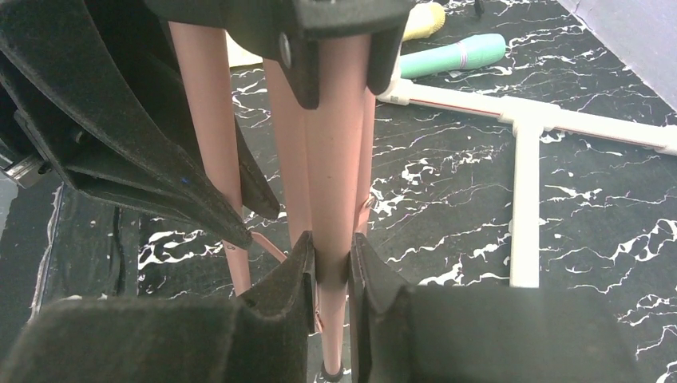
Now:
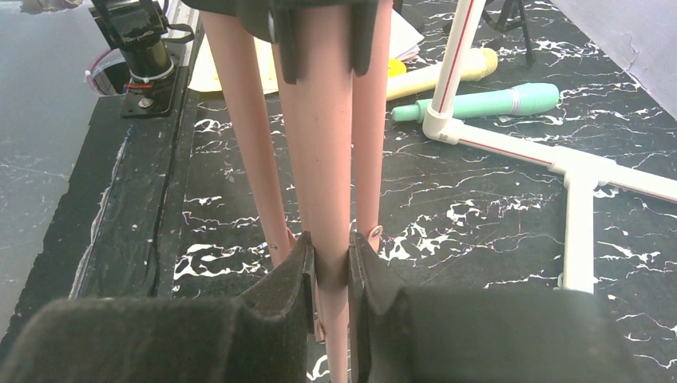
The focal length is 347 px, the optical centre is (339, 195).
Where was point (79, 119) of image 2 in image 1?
hidden
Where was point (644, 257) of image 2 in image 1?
[587, 195]
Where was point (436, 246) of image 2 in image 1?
[392, 208]
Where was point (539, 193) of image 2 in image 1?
[490, 145]
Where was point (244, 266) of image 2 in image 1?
[207, 248]
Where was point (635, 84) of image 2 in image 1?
[582, 26]
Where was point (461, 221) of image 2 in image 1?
[415, 180]
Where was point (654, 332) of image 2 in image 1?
[594, 263]
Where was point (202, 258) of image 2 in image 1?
[164, 245]
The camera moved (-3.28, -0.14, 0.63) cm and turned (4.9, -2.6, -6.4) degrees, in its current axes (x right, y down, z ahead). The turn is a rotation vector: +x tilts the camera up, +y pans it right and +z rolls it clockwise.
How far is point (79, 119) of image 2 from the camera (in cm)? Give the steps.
In image 1: hidden, so can't triangulate
Depth ≈ 49.9 cm
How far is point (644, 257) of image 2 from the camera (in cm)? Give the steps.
In image 1: (587, 195)
Lens distortion: small
With the camera's turn undone = (587, 195) rotated by (-4.9, 2.6, 6.4) degrees = (610, 255)
Disparity in x = 610 - 644 = -34 px
Pixels from centre = 610 - 339 = 271 px
Depth = (focal length · move right - pixels from centre · move ahead) / disparity = (347 · (-3.28) - 271 · 0.63) / (-34) = (-1138.16 - 170.73) / (-34) = -1308.89 / (-34) = 38.5 cm
